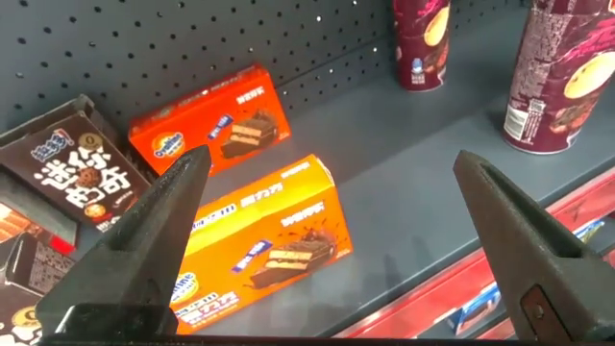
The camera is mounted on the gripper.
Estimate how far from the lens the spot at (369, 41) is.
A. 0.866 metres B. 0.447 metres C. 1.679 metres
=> B
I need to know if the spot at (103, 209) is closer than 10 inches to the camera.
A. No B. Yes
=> A
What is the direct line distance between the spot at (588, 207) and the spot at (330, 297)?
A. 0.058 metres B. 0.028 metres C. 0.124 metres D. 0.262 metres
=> D
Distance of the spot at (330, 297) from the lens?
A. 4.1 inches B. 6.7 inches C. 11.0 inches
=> C
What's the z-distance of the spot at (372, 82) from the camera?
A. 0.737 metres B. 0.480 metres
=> B
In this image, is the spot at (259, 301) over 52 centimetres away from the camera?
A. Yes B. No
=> B
